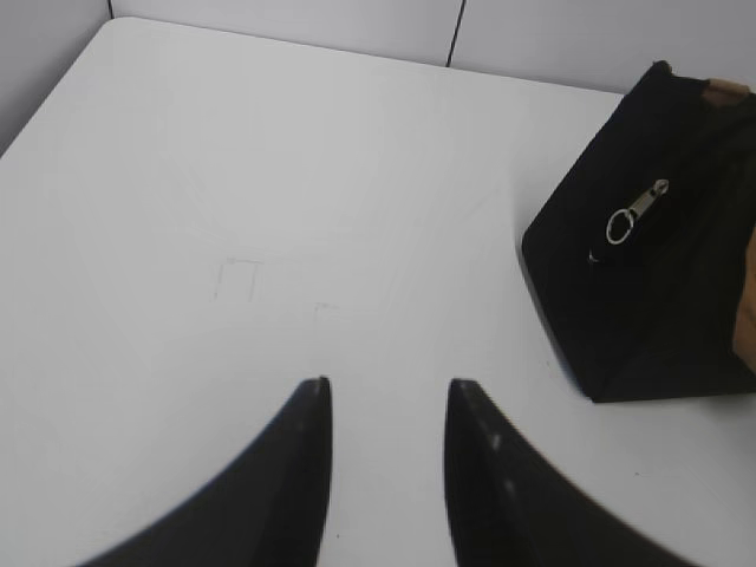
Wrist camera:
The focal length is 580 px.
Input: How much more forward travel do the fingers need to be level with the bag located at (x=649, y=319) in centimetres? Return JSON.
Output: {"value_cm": 22.9}
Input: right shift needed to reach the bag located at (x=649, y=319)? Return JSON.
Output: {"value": true}
